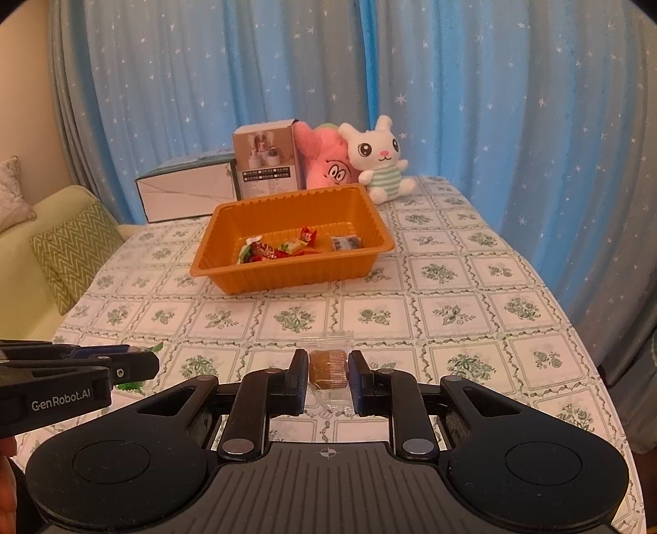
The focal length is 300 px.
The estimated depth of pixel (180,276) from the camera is 0.49 metres.
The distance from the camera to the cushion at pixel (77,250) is 0.97 metres.
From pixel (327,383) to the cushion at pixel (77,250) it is 1.36 metres.
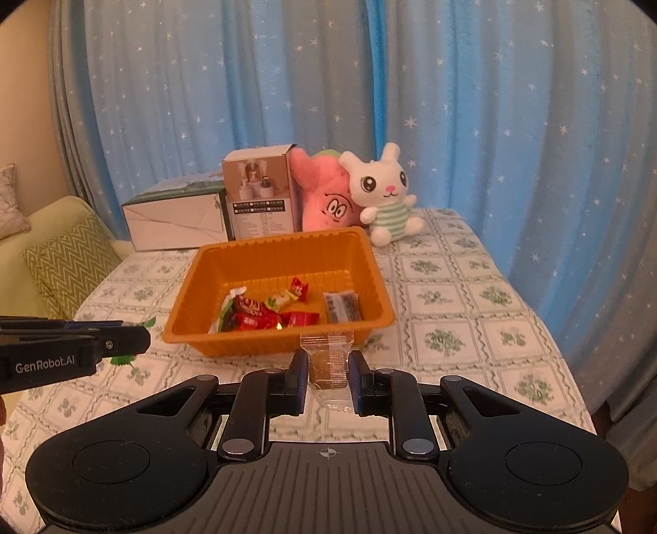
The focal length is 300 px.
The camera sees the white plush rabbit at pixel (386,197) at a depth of 0.54 metres.
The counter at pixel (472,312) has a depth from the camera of 0.41 metres.
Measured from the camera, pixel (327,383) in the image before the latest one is 0.13 metres away.
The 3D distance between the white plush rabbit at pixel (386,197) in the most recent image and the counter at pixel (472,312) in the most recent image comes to 0.26 metres.
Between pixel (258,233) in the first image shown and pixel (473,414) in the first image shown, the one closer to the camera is pixel (473,414) in the first image shown.
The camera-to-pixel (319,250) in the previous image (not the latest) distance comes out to 0.50 metres.
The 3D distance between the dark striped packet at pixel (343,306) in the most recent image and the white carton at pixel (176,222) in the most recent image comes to 0.43 metres.
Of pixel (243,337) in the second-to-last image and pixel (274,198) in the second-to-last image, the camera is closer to pixel (243,337) in the second-to-last image.
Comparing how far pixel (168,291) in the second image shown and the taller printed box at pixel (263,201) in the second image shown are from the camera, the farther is the taller printed box at pixel (263,201) in the second image shown.
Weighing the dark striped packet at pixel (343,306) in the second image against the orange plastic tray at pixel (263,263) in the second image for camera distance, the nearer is the dark striped packet.
